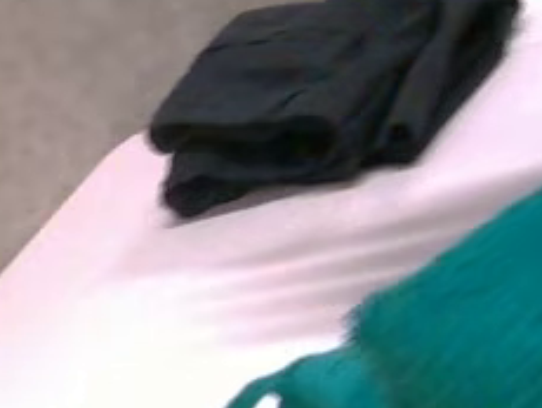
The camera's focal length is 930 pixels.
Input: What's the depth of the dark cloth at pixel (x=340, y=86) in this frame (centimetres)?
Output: About 56.1 cm.
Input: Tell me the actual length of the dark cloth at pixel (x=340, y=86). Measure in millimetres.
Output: It comes to about 253 mm.
